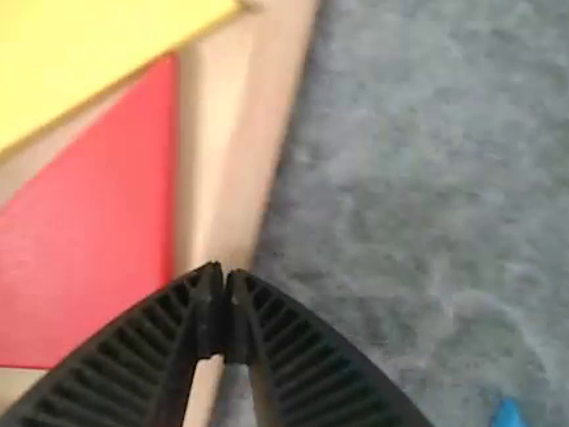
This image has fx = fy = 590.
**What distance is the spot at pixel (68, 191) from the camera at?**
4.9 inches

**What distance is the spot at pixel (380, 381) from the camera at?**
3.7 inches

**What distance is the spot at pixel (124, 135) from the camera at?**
4.8 inches

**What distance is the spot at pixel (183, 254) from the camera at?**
5.2 inches

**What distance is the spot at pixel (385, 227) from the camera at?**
5.2 inches

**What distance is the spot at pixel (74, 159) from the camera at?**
4.8 inches

